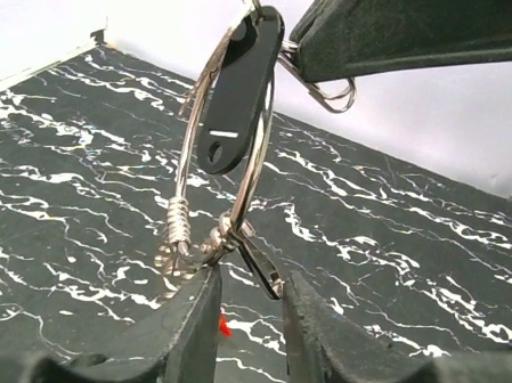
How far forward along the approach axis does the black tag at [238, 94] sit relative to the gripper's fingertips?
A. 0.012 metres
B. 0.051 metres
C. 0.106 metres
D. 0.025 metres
D. 0.025 metres
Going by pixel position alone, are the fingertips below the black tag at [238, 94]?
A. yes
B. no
A. yes
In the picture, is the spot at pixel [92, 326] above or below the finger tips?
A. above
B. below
B. below
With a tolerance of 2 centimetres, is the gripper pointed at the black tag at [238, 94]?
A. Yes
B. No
B. No
